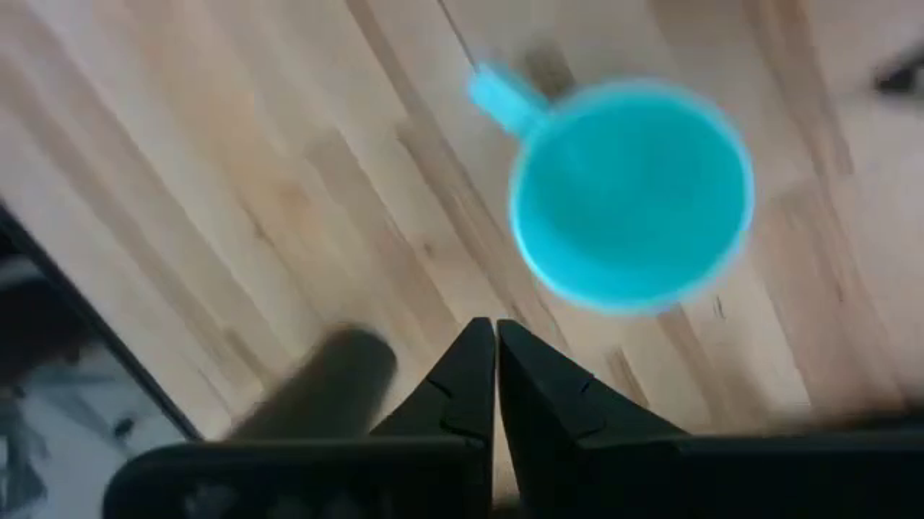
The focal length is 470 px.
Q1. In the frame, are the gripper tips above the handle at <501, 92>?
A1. no

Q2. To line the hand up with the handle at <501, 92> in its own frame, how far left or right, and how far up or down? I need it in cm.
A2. right by 1 cm / up by 5 cm

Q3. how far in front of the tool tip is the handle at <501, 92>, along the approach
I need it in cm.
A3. 17 cm

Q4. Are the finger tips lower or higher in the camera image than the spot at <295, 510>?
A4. higher

